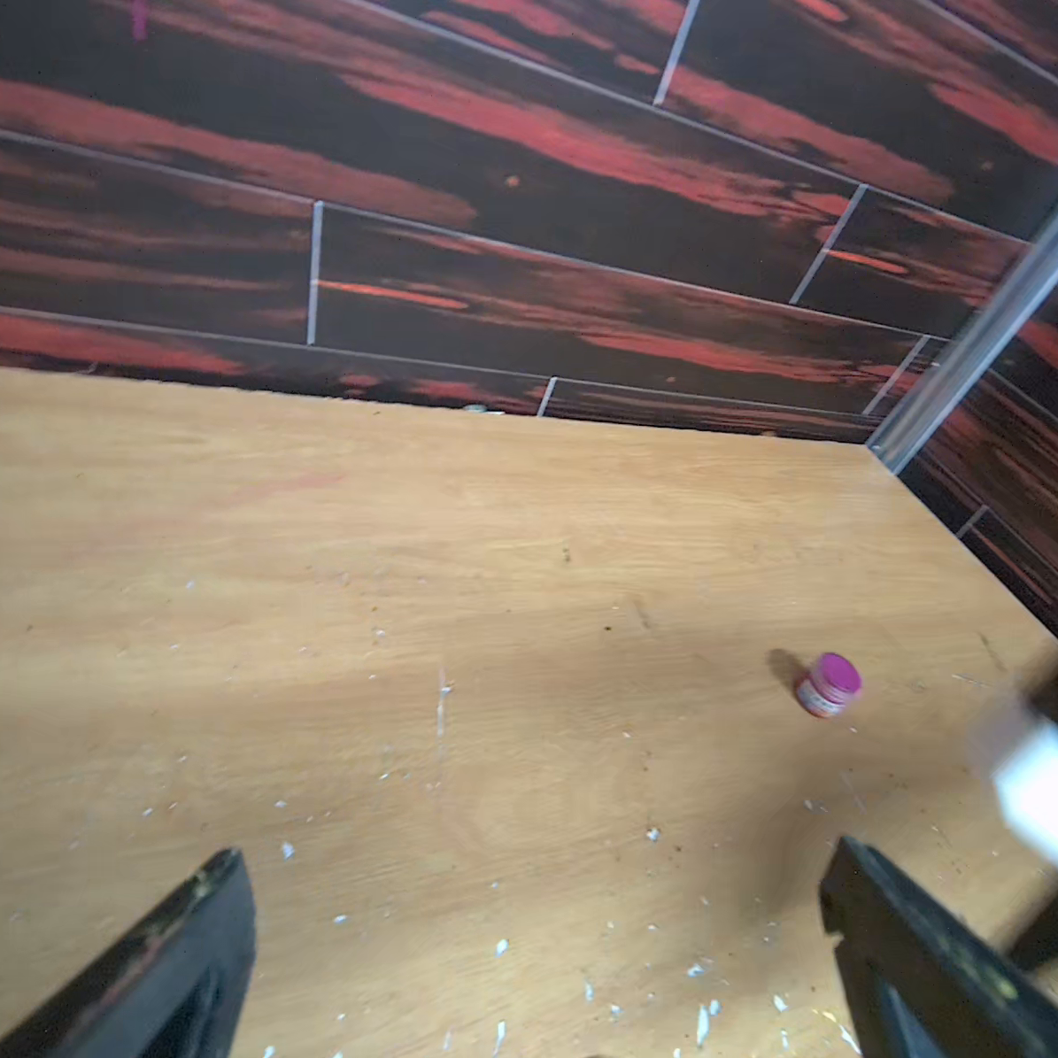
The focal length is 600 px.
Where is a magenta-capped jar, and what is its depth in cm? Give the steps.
Location: (830, 684)
Edge pixels: (805, 710), (851, 664)
Size in pixels = √((851 - 805)² + (710 - 664)²) = 65 px
Real size ≈ 4.4 cm
Depth = focal length · real size / size in pixels = 600 · 4.4 / 65 = 40.6 cm
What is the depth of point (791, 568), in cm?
54.8
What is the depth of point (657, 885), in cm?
31.2
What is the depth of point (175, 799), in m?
0.271
